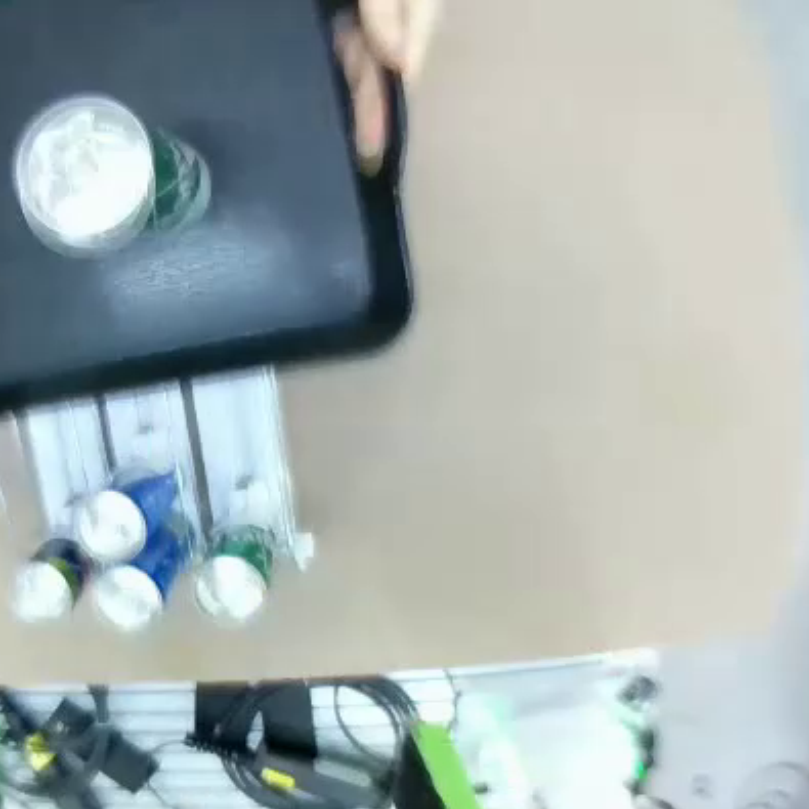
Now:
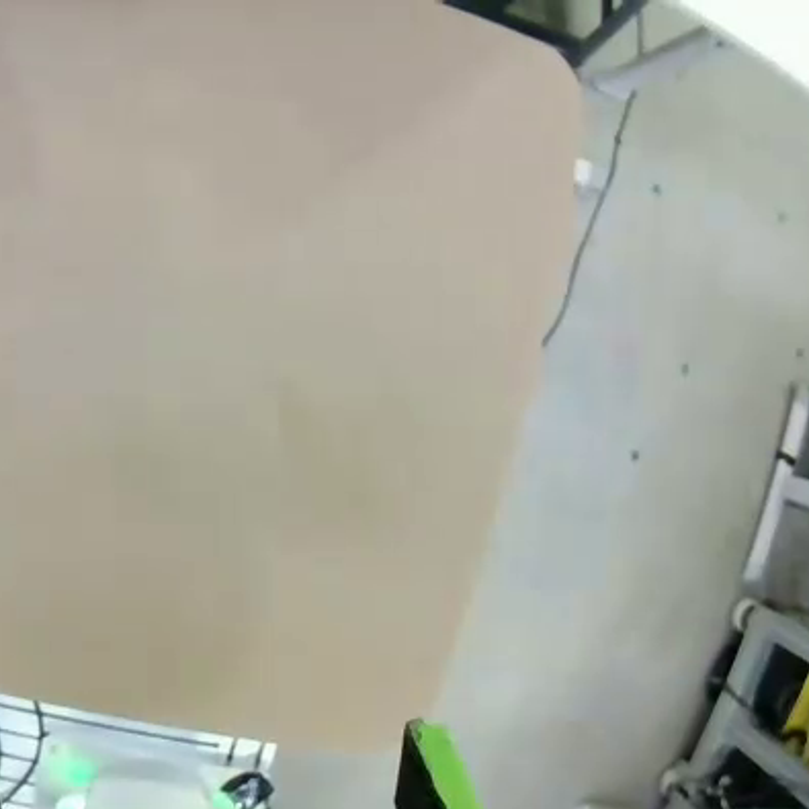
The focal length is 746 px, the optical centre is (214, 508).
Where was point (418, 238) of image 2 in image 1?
[686, 189]
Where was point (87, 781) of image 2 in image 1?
[506, 724]
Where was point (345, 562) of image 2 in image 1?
[701, 475]
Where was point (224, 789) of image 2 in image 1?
[618, 697]
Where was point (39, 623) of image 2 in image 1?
[472, 598]
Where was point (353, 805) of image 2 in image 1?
[680, 690]
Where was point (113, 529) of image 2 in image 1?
[519, 502]
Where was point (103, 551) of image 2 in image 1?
[515, 523]
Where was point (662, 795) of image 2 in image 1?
out of view
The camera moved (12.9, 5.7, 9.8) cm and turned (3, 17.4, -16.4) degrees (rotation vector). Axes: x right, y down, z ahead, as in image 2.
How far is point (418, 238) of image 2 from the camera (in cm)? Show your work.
Match in image 1: (686, 189)
Lens distortion: too large to triangulate
Depth by eye ~ 49.6 cm
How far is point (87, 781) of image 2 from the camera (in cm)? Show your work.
Match in image 1: (506, 724)
Lens distortion: too large to triangulate
Depth by eye ~ 73.7 cm
